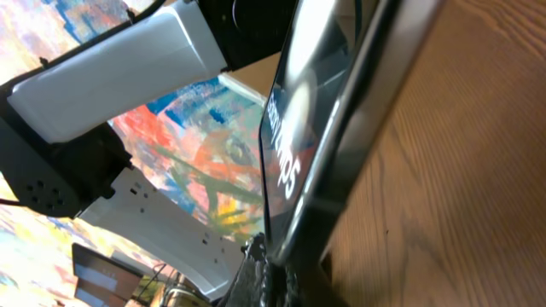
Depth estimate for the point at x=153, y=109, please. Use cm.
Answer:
95.7 centimeters
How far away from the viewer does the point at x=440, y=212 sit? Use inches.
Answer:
12.9 inches
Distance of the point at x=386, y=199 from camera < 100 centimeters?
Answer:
yes
